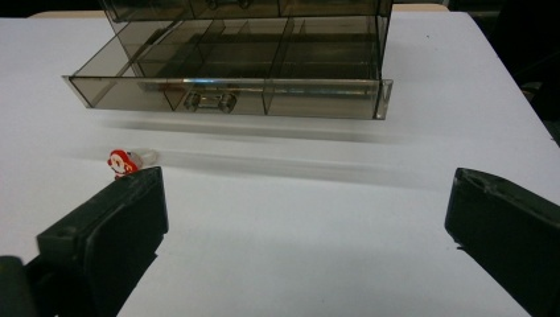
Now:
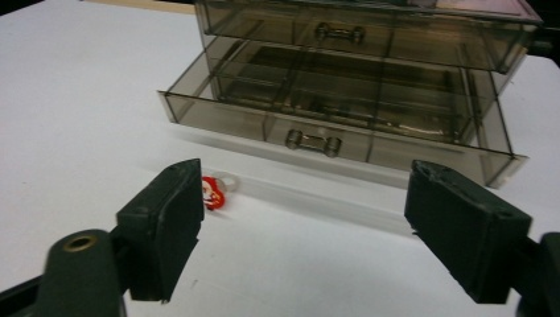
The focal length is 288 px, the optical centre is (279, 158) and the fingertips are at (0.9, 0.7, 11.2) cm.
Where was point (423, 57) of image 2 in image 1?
[316, 12]
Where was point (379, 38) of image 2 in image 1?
[268, 0]
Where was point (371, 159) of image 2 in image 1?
[271, 111]
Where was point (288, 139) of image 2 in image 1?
[185, 101]
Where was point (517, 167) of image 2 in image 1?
[388, 92]
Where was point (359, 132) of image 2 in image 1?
[253, 85]
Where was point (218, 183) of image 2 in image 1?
[131, 156]
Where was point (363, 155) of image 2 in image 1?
[261, 108]
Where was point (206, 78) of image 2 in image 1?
[125, 65]
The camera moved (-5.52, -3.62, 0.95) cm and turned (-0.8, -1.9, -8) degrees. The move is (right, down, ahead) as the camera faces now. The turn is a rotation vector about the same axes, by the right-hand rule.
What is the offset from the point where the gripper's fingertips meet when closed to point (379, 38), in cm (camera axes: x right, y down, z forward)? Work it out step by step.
Match in image 1: (268, 0)
Lens distortion: small
Corrected for the turn = (268, 0) rotated by (0.8, 1.9, 8) degrees = (300, -5)
Shift in x = 300 - 379 = -79 px
Pixels from centre = 300 - 279 = 21 px
Depth = (focal length · move right - pixels from centre · move ahead) / shift = (288 · (-5.52) - 21 · 0.95) / (-79) = (-1589.76 - 19.95) / (-79) = -1609.71 / (-79) = 20.4 cm
Right of the camera = (x - centre x) · depth / focal length = (379 - 279) · 20.4 / 288 = 7.1 cm
Down from the camera = (y - centre y) · depth / focal length = (38 - 158) · 20.4 / 288 = -8.5 cm
Offset = (right, down, depth) - fingertips = (7.1, -8.5, 20.4) - (0.9, 0.7, 11.2) = (6.2, -9.2, 9.2) cm
Between the fingers? no
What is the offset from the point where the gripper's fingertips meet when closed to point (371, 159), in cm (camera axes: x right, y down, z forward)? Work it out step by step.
Match in image 1: (271, 111)
Lens distortion: small
Corrected for the turn = (271, 111) rotated by (0.8, 1.9, 8) degrees = (287, 107)
Shift in x = 287 - 371 = -84 px
Pixels from centre = 287 - 279 = 8 px
Depth = (focal length · move right - pixels from centre · move ahead) / shift = (288 · (-5.52) - 8 · 0.95) / (-84) = (-1589.76 - 7.6) / (-84) = -1597.36 / (-84) = 19.0 cm
Right of the camera = (x - centre x) · depth / focal length = (371 - 279) · 19.0 / 288 = 6.1 cm
Down from the camera = (y - centre y) · depth / focal length = (159 - 158) · 19.0 / 288 = 0.1 cm
Offset = (right, down, depth) - fingertips = (6.1, 0.1, 19.0) - (0.9, 0.7, 11.2) = (5.2, -0.6, 7.8) cm
Between the fingers? no
